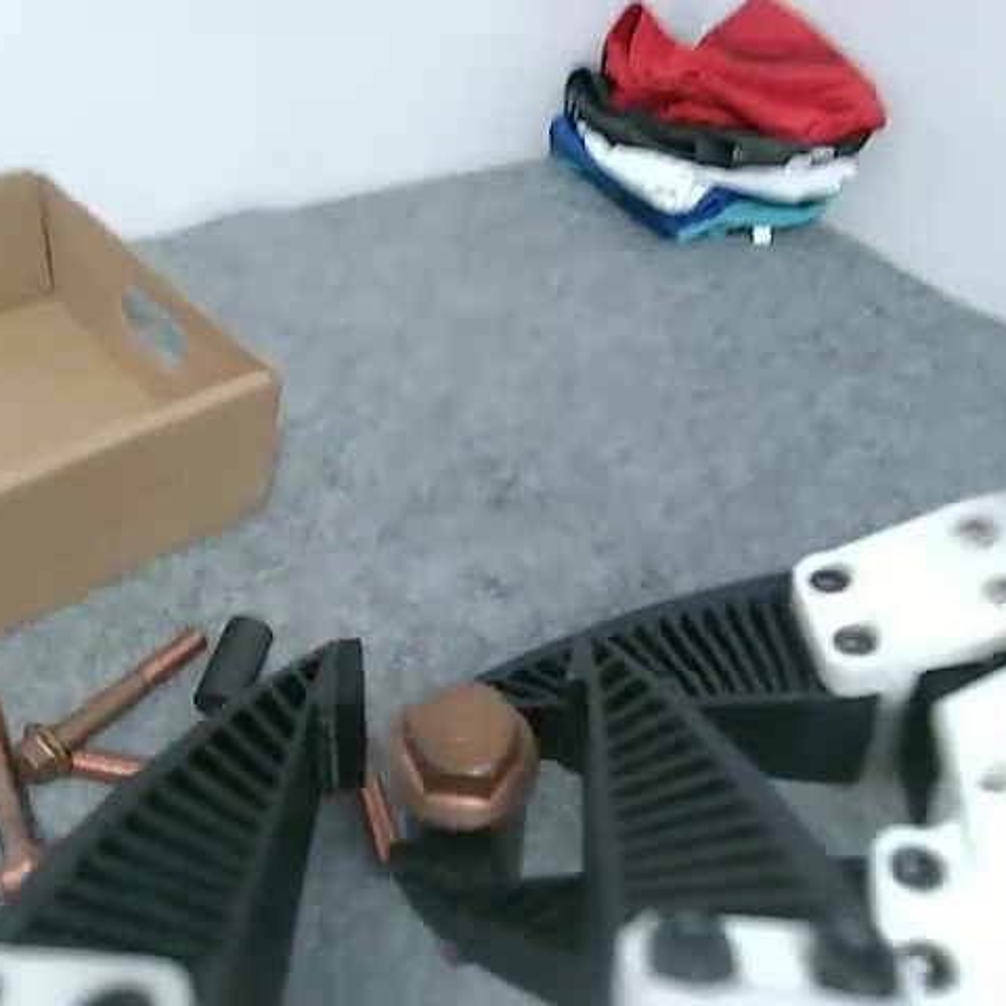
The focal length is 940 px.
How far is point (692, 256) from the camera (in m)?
0.635
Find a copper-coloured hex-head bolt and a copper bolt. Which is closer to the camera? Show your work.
Copper-coloured hex-head bolt: at (462, 753), depth ≈ 12.4 cm
Copper bolt: at (42, 749), depth ≈ 29.3 cm
Depths: 12.4 < 29.3
Answer: copper-coloured hex-head bolt
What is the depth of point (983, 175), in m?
0.612
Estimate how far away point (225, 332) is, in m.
0.381
